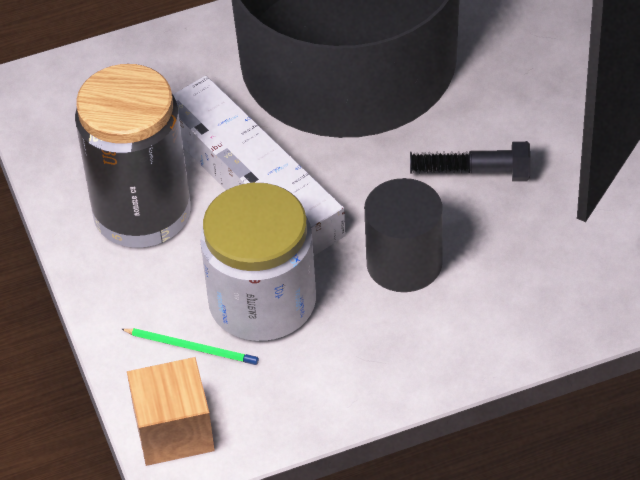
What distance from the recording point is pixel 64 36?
3.10 metres

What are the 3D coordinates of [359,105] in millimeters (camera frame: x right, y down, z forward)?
(34, -115, 1947)

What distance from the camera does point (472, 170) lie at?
1.93 meters

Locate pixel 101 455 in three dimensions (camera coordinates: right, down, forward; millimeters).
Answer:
(-256, 252, 2666)

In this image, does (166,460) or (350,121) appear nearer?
(166,460)

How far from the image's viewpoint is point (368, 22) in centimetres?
206.1

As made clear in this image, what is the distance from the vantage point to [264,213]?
1.79 metres

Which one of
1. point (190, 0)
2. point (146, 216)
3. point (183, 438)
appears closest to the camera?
point (183, 438)

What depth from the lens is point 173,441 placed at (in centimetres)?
175.6

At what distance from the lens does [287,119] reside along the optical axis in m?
1.99

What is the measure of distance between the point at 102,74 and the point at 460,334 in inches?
14.07

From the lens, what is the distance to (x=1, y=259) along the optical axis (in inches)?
112.52

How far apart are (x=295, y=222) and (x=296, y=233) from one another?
1.1cm

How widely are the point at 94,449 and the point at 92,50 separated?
2.439 ft

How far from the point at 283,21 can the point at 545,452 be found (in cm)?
78.6

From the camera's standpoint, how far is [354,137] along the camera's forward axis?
1.98 meters
